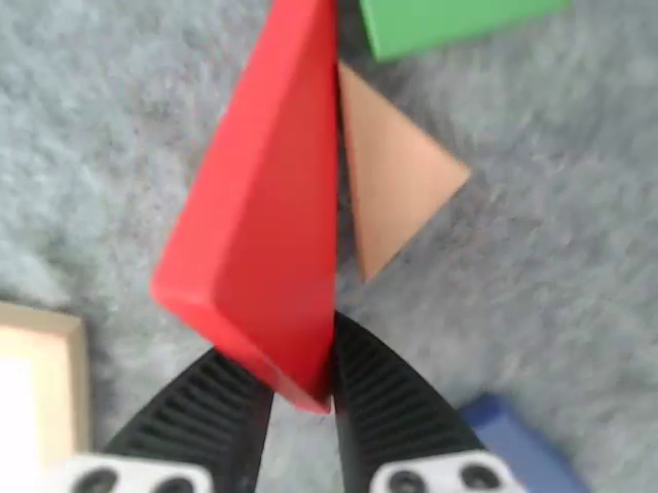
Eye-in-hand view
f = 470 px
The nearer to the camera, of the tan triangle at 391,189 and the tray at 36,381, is the tan triangle.
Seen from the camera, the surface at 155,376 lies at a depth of 5 in.
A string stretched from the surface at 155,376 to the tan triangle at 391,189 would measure 3 in.
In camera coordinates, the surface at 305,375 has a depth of 4 in.
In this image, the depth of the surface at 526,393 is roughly 5 in.
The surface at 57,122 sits 4 in from the camera.
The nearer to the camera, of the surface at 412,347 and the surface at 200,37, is the surface at 200,37.
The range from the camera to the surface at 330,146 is 4 in.
